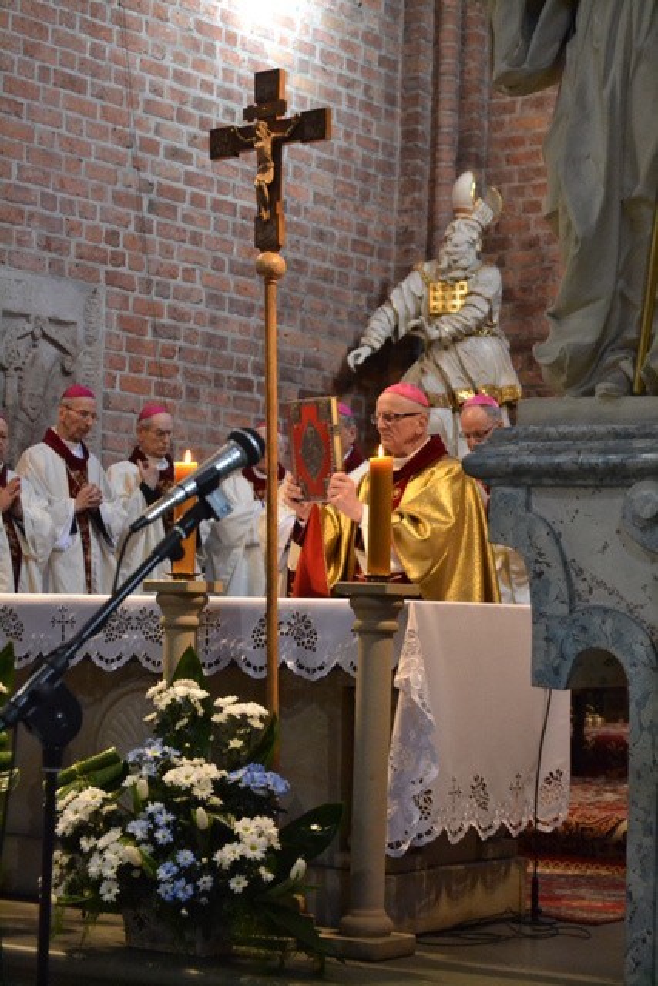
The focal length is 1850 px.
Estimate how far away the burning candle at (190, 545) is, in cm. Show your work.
Endpoints: (185, 452), (185, 579)
Real size ~ 37.5 cm
Apparent size = 579 - 452 = 127 px
Distance from the camera = focal length * real size / apparent size = 1850 * 37.5 / 127 = 546.3 cm
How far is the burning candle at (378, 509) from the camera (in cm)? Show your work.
Endpoints: (380, 455), (379, 579)
Real size ~ 34.5 cm
Apparent size = sqrt((380 - 379)**2 + (579 - 455)**2) = 124 px
Distance from the camera = focal length * real size / apparent size = 1850 * 34.5 / 124 = 514.7 cm
